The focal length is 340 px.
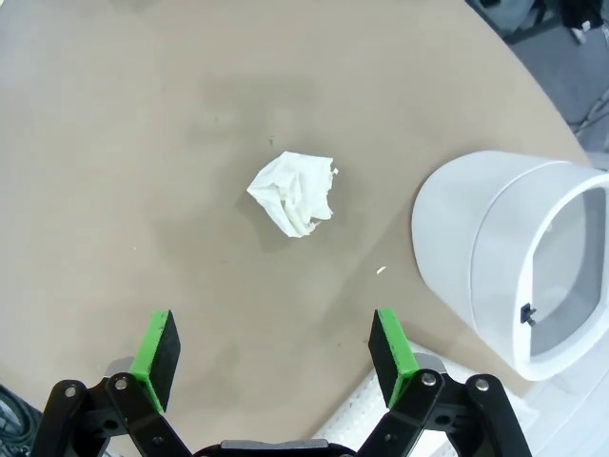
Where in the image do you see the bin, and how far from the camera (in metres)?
[514, 262], 0.156 metres

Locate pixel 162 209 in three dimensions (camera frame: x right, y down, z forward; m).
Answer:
(-0.108, -0.020, 0.246)

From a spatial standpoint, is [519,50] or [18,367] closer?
[18,367]

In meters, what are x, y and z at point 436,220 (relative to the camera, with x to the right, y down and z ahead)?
(0.094, -0.012, 0.238)

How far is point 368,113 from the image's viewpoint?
248 millimetres

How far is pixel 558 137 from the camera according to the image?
28.2 centimetres

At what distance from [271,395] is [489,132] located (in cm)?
31.8

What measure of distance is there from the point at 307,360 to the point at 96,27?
13.23 inches

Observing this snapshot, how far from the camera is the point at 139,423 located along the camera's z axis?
0.075m

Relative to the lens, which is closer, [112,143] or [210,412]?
[112,143]

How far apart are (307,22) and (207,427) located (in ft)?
1.260

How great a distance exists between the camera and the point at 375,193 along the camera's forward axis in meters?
0.268

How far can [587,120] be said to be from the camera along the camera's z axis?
4.208 feet

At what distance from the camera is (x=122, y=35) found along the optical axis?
201 mm

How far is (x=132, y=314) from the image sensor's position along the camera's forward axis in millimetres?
266

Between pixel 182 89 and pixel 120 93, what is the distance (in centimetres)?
4.9

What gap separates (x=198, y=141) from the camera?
0.235 meters

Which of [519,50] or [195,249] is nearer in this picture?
[195,249]
